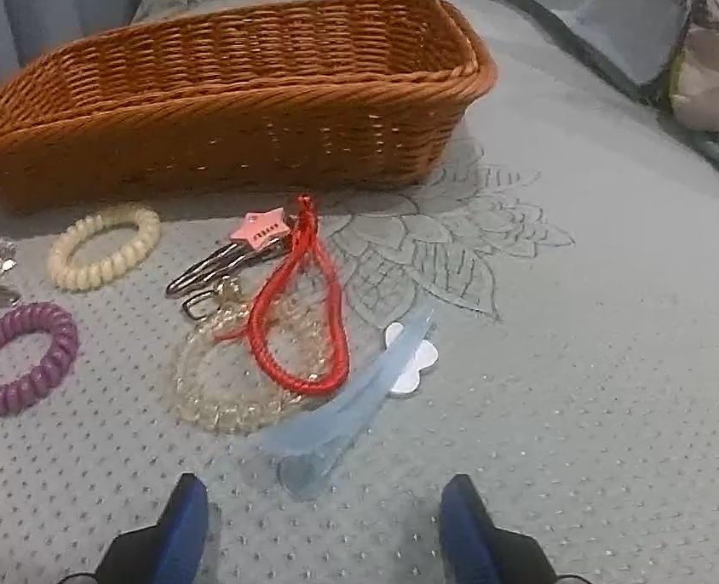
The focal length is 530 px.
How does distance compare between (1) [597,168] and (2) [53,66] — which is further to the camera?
(2) [53,66]

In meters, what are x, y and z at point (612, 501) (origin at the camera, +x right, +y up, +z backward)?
(0.072, -0.056, -0.127)

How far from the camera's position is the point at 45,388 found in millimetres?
158

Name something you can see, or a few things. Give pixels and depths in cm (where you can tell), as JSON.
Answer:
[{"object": "pink star hair clip", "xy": [238, 252], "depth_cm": 20.5}, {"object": "pale blue hair clip", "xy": [348, 404], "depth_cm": 14.9}, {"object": "yellowish bead bracelet", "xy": [220, 395]}]

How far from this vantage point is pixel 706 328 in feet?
0.602

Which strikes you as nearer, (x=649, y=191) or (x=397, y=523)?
(x=397, y=523)

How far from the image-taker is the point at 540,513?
125mm

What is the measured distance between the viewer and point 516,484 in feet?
0.433

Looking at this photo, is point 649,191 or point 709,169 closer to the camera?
point 649,191

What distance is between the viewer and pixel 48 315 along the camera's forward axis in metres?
0.181

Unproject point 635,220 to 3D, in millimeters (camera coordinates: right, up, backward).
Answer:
(140, 40, -241)

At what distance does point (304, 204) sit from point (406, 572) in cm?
13.7

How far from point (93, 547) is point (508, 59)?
503 mm

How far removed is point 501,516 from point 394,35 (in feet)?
1.023

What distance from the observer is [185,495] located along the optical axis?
100mm

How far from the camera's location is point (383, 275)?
19.9 centimetres

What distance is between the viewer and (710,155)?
33.4cm

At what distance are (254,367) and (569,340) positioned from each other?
0.108 metres
